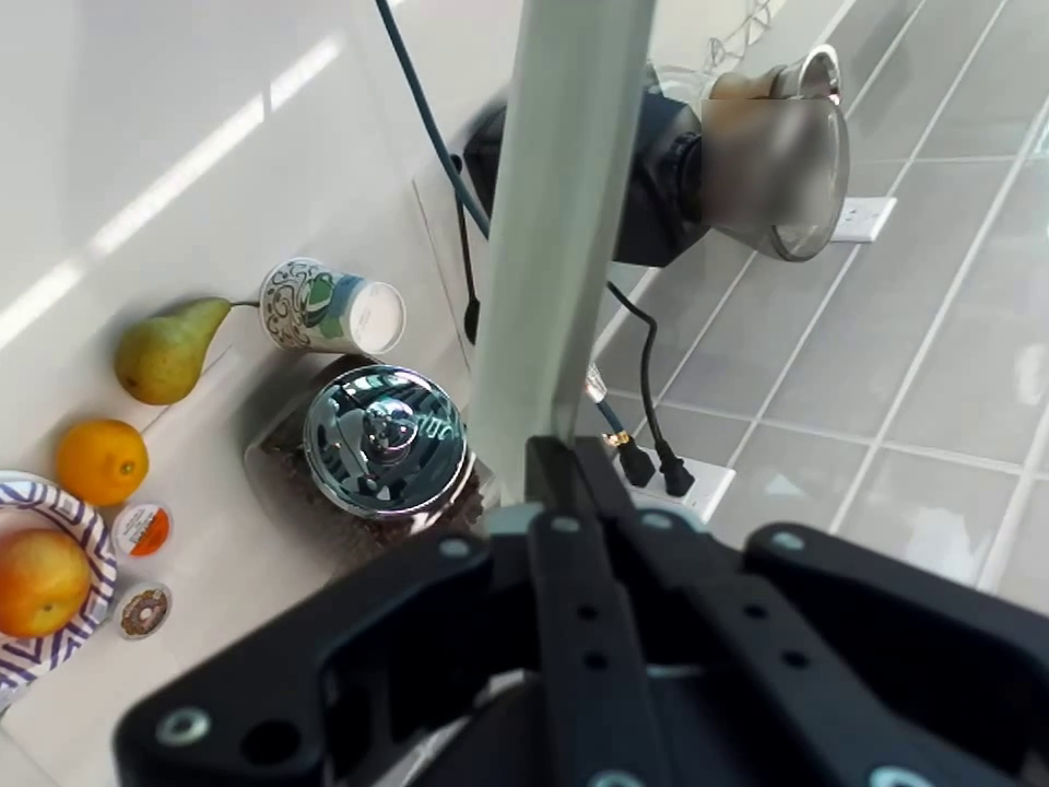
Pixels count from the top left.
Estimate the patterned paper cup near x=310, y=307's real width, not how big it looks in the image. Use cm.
6.9 centimeters
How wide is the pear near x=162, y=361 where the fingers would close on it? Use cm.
6.2 centimeters
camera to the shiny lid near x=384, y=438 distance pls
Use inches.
24.5 inches
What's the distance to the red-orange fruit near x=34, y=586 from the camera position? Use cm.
56.3 centimeters
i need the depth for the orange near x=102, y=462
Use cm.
59.0 centimeters
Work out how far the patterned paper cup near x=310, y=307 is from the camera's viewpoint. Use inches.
26.5 inches
